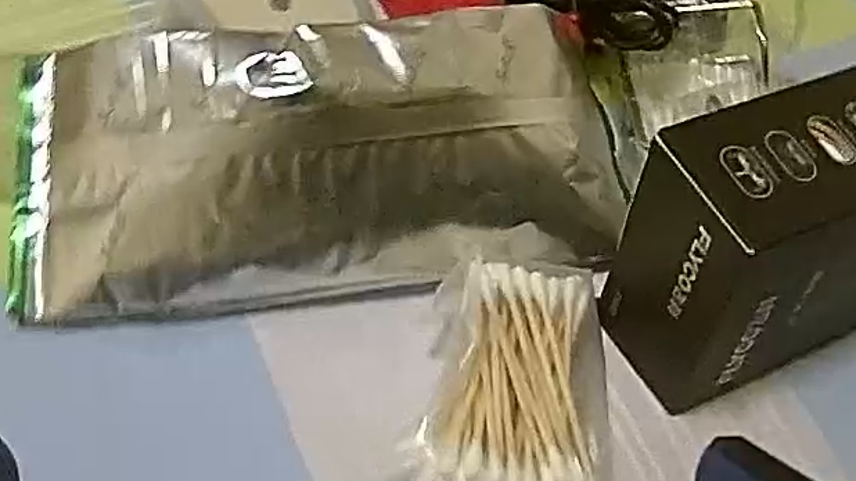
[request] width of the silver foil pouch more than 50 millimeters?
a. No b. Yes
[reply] b
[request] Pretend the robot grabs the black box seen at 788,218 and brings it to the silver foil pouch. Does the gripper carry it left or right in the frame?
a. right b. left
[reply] b
